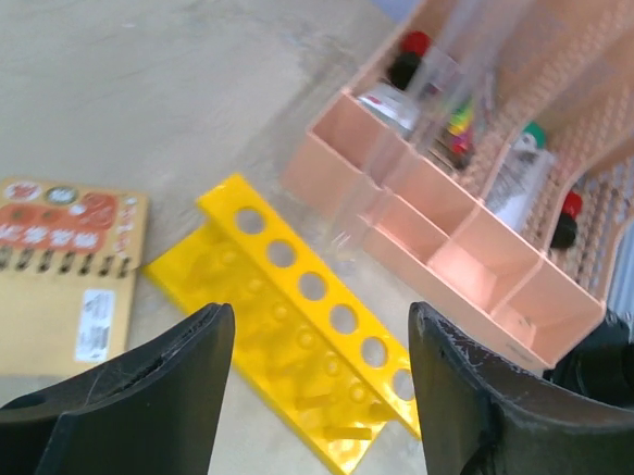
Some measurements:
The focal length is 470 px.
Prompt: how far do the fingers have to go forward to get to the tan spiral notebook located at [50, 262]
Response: Approx. 12.1 centimeters.

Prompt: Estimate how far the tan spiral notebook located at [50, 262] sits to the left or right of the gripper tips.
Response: Left: 19.5 centimeters.

